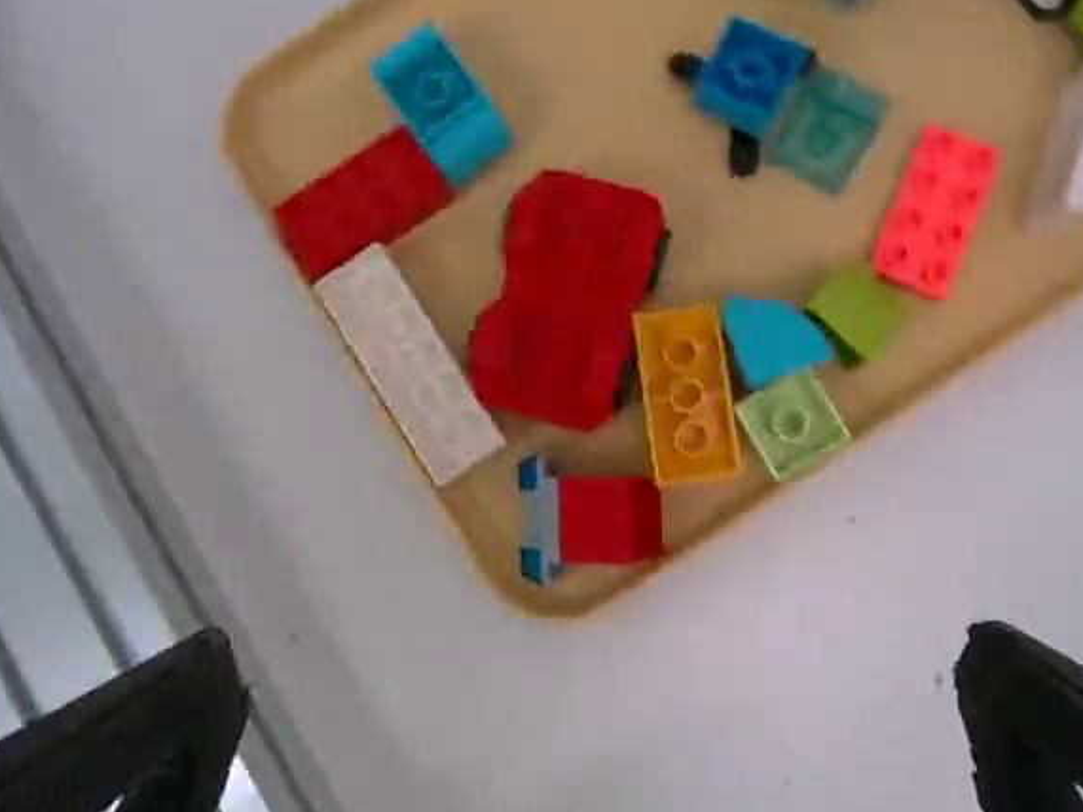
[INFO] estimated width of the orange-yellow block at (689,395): 3.2cm
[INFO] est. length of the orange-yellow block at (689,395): 6.5cm
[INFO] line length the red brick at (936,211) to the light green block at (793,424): 10.3cm
